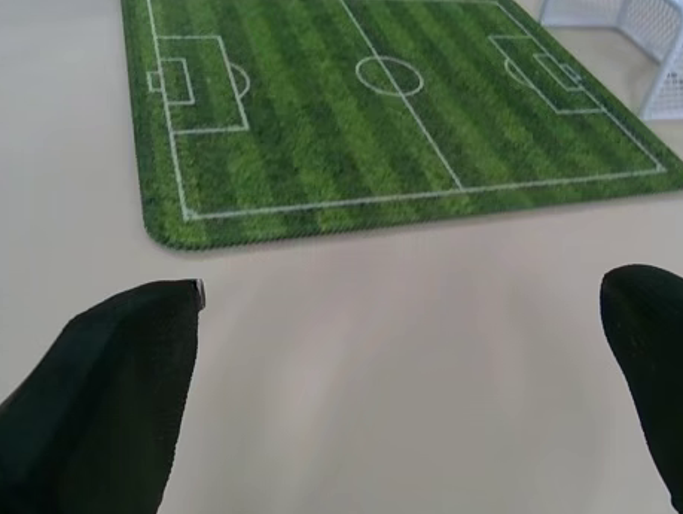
Input: From where the camera is, is the surface at (670, 465) the more distant one compared to the surface at (503, 265)? (Y/N)
Output: N.
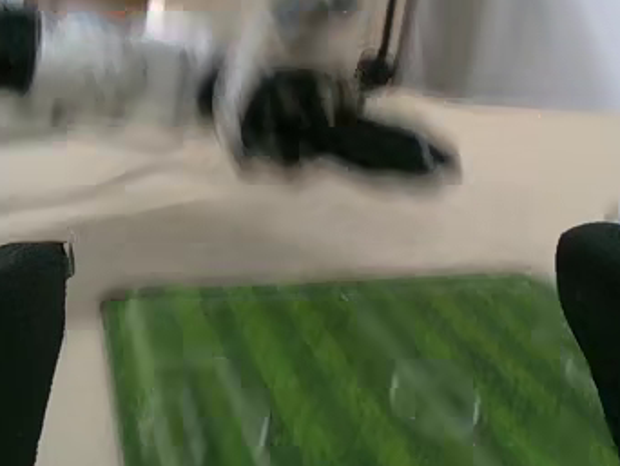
Input: From where the camera is, is the surface at (209, 358) the more distant one compared to the surface at (169, 456)? (Y/N)
Output: Y.
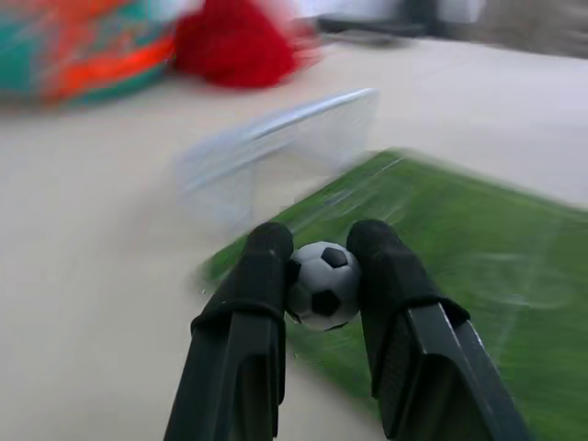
Input: From where the camera is, is the surface at (73, 73) the more distant one compared to the surface at (545, 332)? (Y/N)
Output: Y.
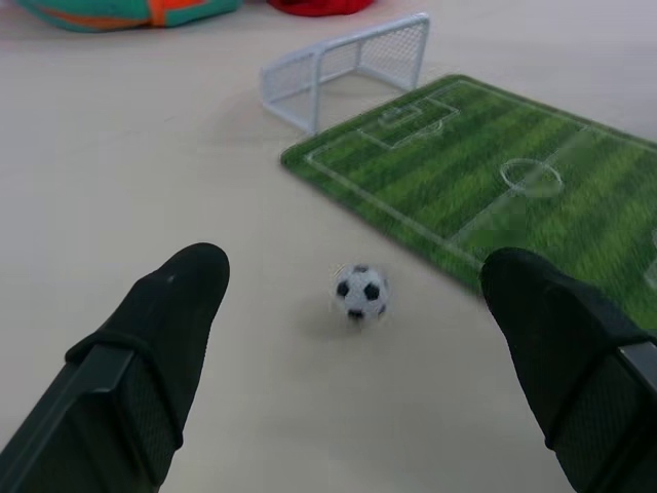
Input: From where the camera is, is the surface at (270, 197) the more distant one compared to the surface at (577, 291)? (Y/N)
Output: Y.
